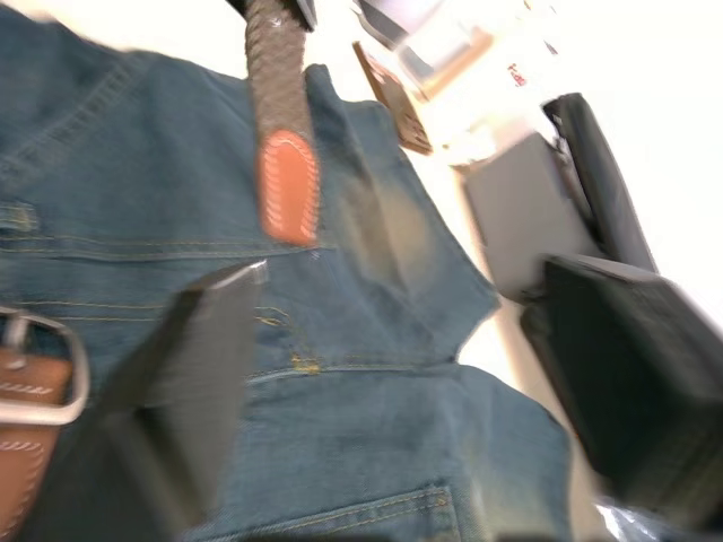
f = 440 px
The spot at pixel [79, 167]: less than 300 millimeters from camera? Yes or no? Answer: Yes
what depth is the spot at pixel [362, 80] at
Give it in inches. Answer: 22.3 inches
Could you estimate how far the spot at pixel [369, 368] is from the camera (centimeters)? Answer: 27.4 centimeters
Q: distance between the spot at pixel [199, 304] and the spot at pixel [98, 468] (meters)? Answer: 0.028 meters
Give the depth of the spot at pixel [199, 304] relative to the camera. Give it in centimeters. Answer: 7.1 centimeters
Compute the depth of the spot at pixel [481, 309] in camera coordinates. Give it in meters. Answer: 0.444 meters
